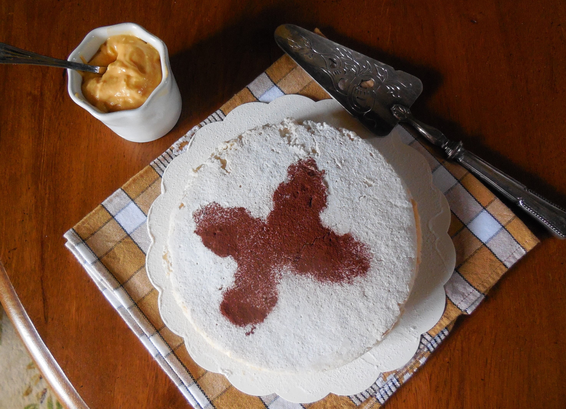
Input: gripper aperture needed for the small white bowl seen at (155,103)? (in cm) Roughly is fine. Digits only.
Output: 7
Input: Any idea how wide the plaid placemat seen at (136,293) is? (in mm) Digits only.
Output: 269
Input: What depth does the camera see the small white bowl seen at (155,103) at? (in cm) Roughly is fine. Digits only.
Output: 30
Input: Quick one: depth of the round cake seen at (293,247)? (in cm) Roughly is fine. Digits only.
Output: 29
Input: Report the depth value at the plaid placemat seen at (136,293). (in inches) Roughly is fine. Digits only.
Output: 13
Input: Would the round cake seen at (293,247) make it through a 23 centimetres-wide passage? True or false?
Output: true
